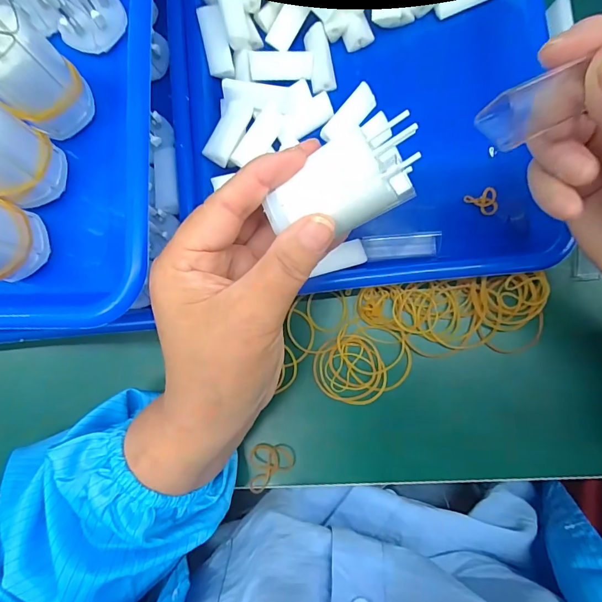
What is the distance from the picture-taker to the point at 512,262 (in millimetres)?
265

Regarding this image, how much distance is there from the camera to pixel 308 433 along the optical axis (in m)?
0.29

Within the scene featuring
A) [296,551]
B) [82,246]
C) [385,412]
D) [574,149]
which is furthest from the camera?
[385,412]

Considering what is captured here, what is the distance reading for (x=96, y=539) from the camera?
21.6 centimetres

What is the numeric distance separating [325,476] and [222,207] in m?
0.21

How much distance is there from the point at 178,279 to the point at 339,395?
0.15 m

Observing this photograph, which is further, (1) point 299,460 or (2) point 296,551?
(1) point 299,460

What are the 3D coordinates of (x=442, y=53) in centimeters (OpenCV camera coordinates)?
(10.6, -18.6, 29.5)

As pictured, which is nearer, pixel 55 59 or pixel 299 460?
pixel 55 59

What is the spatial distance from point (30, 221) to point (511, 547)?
35.8 cm

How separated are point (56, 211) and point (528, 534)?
371 millimetres

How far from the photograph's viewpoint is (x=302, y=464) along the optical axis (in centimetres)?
28.8

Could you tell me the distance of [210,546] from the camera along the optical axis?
0.28 meters

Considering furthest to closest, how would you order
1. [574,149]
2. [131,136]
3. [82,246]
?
1. [82,246]
2. [131,136]
3. [574,149]

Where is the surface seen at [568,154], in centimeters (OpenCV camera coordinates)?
(11.6, -6.4, 17.1)

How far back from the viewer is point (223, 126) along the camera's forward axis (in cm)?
27.4

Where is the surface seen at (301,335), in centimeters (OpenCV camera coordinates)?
(0.0, 2.5, 28.4)

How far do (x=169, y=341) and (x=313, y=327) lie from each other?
0.12 m

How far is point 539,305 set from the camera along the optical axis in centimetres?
26.9

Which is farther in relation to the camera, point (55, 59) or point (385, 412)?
point (385, 412)

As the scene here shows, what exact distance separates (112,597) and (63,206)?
0.22 meters

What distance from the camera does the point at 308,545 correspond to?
225mm

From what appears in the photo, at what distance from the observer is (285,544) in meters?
0.22
